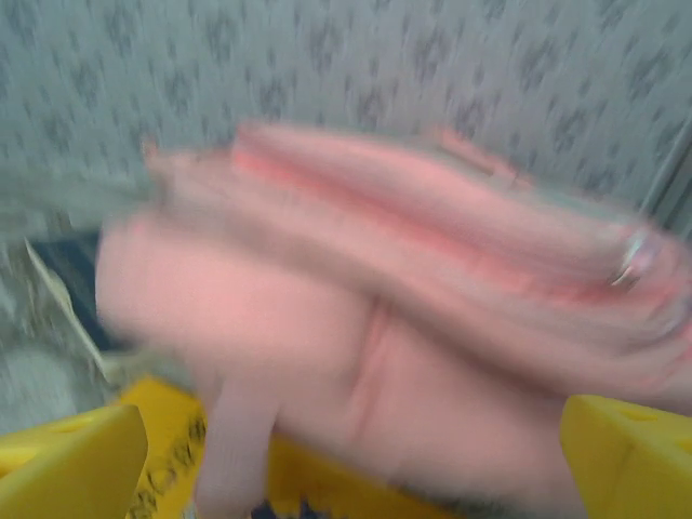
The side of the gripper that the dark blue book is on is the left.
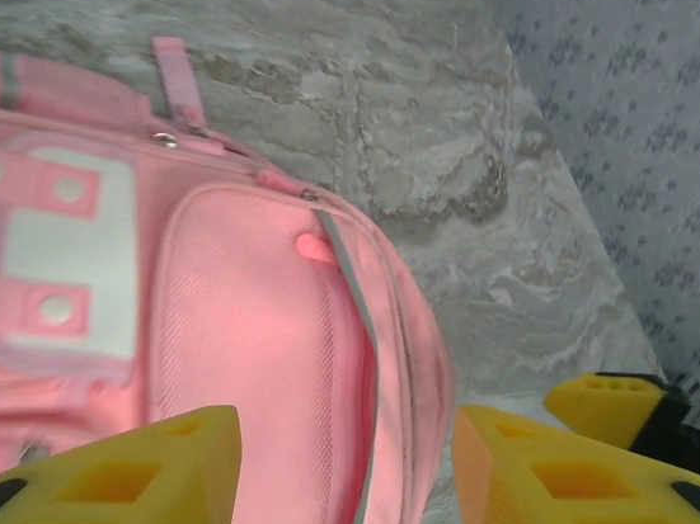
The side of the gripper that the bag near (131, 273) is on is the left.
